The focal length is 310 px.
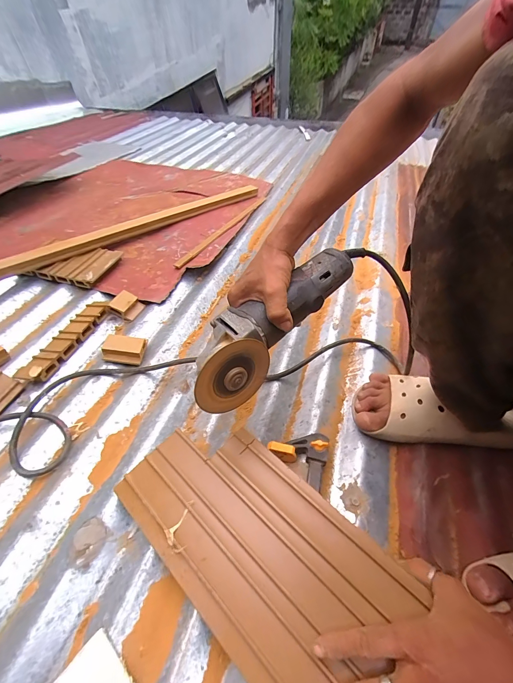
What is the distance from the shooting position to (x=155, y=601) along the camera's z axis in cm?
34.0

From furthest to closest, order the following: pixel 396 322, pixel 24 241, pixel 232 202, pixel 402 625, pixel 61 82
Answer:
1. pixel 61 82
2. pixel 232 202
3. pixel 24 241
4. pixel 396 322
5. pixel 402 625

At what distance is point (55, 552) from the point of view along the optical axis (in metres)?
0.369

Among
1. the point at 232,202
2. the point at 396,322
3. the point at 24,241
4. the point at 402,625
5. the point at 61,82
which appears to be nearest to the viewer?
the point at 402,625

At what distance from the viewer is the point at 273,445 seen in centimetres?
43.0

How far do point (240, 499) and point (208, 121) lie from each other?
193.6 centimetres

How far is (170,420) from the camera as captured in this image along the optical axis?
0.484 m

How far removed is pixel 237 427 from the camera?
1.608 ft

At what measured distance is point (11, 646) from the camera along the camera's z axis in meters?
0.305

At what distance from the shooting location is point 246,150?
140.2 cm

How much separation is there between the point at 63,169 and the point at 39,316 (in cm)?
78.8

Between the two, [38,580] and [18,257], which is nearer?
[38,580]

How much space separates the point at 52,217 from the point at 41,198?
0.570 ft

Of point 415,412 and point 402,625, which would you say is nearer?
point 402,625

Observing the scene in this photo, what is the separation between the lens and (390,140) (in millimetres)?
349

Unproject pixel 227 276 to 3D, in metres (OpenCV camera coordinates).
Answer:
(-0.073, -0.161, 0.757)

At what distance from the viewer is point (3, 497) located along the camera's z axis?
400mm

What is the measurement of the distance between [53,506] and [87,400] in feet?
0.533

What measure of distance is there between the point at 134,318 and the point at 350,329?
18.02 inches

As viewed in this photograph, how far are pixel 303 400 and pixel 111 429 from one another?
0.308 metres

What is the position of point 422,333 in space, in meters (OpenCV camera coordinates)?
(0.182, -0.009, 0.334)

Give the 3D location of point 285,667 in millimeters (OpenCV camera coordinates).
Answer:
(25, 287, 268)

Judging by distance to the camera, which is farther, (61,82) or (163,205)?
(61,82)
